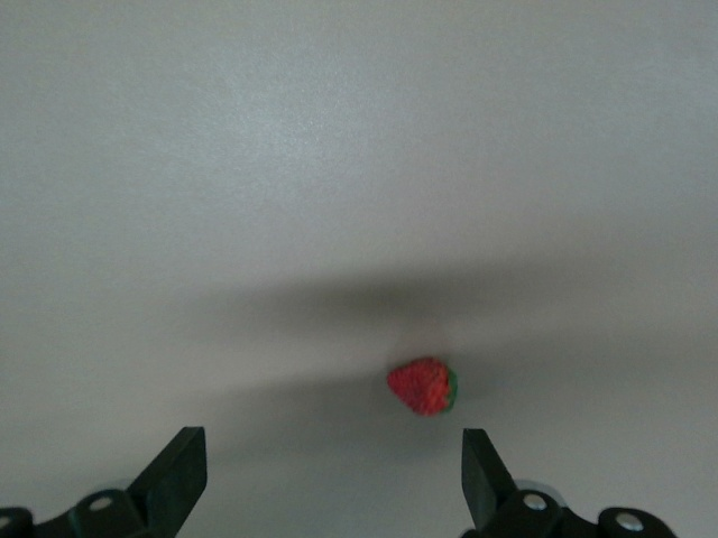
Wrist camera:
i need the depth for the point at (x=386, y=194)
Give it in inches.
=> 9.5 in
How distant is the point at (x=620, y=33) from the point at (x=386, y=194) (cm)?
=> 15.7 cm
